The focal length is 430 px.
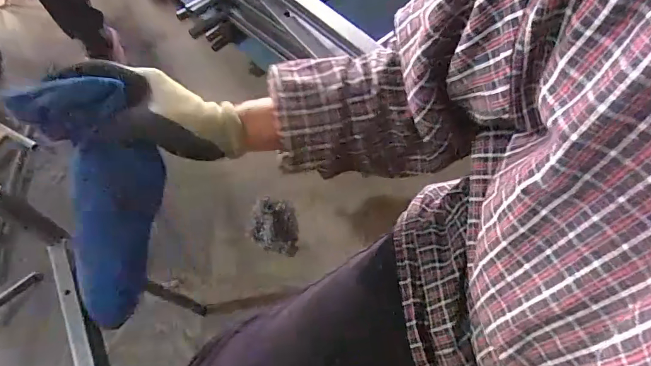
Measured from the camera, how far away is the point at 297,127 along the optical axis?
15.33 inches

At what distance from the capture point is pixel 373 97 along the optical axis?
15.62 inches

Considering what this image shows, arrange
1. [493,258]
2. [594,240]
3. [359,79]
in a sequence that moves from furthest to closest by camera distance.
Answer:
[359,79], [493,258], [594,240]

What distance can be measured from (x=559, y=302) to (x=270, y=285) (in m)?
0.664

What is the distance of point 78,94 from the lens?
1.214 ft

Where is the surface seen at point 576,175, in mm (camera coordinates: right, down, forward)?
(128, -4, 220)

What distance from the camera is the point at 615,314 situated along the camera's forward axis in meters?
0.236

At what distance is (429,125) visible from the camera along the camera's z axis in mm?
375

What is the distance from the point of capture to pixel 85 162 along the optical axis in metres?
0.393

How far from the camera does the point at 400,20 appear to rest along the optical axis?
351 millimetres

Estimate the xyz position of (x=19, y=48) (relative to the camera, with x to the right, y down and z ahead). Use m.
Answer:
(-1.052, -0.464, 1.469)

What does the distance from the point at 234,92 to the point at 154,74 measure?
1.105 m

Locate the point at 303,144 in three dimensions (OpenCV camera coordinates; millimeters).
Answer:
(-20, -36, 396)

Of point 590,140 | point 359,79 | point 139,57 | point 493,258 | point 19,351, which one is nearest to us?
point 590,140

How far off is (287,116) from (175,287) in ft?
2.099

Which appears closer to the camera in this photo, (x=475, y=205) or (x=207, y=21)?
(x=475, y=205)

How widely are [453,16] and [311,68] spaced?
16.2cm

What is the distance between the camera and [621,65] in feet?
0.609

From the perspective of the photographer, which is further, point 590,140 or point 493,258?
point 493,258

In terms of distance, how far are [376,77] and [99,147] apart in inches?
10.34

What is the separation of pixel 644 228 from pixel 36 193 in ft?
4.119

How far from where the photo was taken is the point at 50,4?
1.065m

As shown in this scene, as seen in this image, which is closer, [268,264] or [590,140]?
[590,140]
